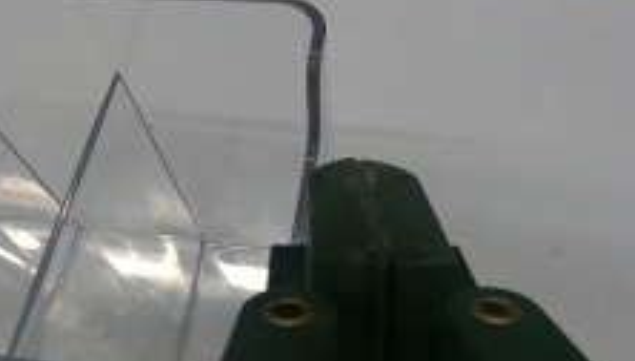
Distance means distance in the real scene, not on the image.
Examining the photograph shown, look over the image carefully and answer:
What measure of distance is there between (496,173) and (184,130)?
0.104 m

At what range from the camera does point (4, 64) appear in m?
0.232

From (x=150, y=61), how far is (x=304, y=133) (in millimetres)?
68

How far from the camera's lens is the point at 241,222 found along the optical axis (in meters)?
0.193

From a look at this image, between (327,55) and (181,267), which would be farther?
(327,55)

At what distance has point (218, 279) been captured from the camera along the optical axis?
184 millimetres

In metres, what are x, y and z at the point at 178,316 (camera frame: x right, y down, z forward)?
(-0.040, 0.039, 0.179)

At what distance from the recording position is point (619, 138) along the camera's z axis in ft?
0.658

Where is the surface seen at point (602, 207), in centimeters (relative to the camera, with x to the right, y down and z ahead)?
(8.5, 0.8, 18.9)

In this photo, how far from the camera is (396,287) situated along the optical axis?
0.256ft

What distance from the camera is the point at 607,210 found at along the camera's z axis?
0.617 ft

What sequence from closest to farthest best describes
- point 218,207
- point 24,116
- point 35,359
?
point 35,359, point 218,207, point 24,116

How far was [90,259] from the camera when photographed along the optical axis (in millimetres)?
190

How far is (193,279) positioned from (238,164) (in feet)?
0.136

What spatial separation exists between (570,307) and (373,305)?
0.115 meters

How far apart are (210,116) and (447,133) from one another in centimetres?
8.1

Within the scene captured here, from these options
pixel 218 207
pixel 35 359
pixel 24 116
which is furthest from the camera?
pixel 24 116

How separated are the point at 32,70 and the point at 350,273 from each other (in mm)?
195

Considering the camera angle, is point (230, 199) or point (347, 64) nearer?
point (230, 199)

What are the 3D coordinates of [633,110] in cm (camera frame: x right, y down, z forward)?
(10.3, -2.3, 20.6)

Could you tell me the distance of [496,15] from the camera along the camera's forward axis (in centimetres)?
23.0

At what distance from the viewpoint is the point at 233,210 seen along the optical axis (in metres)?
0.195
